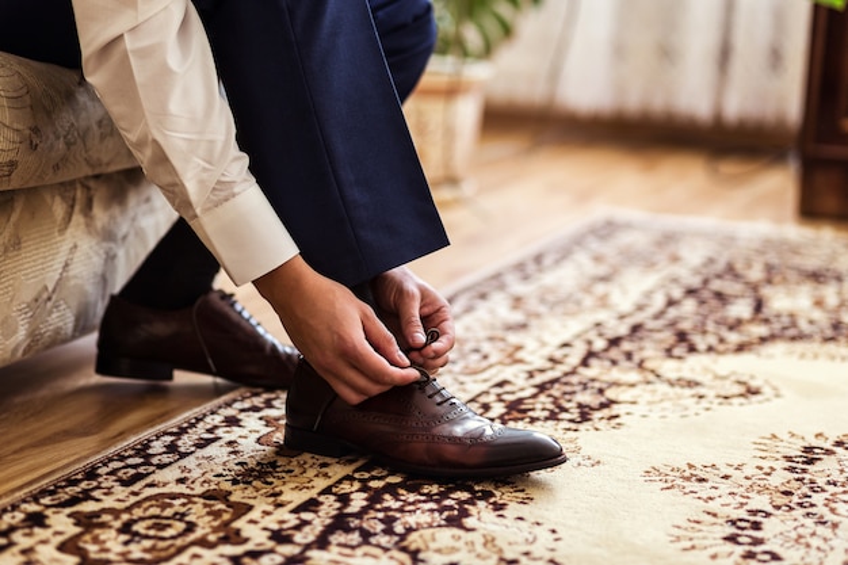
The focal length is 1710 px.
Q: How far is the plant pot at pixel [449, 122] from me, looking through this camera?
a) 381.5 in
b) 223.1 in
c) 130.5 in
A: c)
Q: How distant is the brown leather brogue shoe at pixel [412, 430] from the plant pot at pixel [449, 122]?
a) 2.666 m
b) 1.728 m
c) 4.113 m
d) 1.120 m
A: b)
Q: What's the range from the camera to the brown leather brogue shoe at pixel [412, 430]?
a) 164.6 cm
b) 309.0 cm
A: a)
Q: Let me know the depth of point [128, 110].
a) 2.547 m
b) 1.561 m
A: b)
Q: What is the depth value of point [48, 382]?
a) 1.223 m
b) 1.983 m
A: b)
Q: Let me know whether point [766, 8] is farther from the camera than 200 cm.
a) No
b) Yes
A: b)
